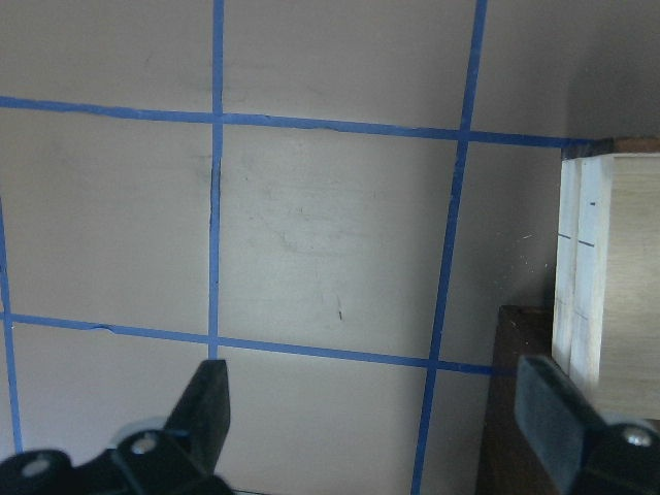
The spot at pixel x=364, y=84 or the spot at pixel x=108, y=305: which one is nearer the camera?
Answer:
the spot at pixel x=364, y=84
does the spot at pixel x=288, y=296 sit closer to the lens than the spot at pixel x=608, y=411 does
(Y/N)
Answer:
N
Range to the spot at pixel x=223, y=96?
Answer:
47.3 centimetres
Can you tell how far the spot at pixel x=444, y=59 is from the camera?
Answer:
44.7 centimetres
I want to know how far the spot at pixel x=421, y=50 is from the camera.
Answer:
44.7 centimetres
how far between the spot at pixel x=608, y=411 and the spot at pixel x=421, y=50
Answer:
34.6 centimetres
